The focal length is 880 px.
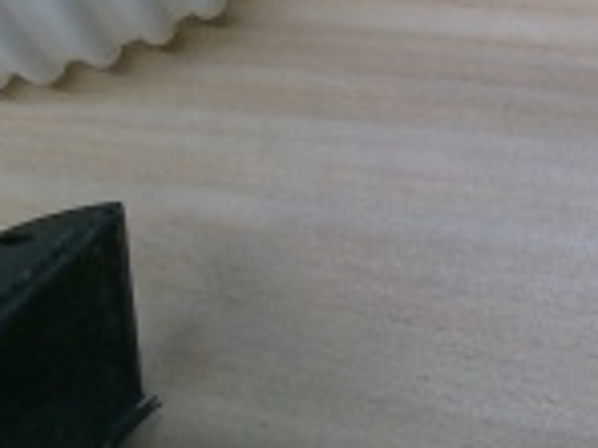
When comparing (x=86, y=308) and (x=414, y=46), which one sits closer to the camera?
(x=86, y=308)

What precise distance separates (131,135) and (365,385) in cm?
6.3

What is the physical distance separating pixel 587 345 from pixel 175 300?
0.066m

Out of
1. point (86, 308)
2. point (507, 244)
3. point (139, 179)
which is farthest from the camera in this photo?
point (139, 179)

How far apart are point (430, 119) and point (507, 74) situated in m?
0.016

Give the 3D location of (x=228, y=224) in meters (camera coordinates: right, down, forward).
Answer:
(-0.011, 0.000, 0.152)

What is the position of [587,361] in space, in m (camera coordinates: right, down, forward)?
(0.044, 0.021, 0.129)

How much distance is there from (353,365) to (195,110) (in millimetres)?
56

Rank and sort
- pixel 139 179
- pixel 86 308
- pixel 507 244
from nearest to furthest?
pixel 86 308, pixel 507 244, pixel 139 179

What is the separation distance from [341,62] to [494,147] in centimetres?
3.3

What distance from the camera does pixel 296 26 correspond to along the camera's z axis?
16.7 centimetres

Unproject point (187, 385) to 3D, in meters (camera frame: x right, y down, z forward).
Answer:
(-0.016, 0.025, 0.142)

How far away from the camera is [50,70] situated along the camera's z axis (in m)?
0.165

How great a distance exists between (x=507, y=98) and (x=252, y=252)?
51 millimetres

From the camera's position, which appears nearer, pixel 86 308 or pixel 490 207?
pixel 86 308

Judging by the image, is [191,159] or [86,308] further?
[191,159]

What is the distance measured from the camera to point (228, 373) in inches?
5.58

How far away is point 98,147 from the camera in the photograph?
0.541 feet

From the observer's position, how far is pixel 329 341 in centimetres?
14.0

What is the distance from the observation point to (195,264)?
151mm

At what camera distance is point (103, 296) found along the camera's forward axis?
0.094m

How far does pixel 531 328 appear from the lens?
0.133m

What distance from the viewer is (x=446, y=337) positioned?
0.136 meters
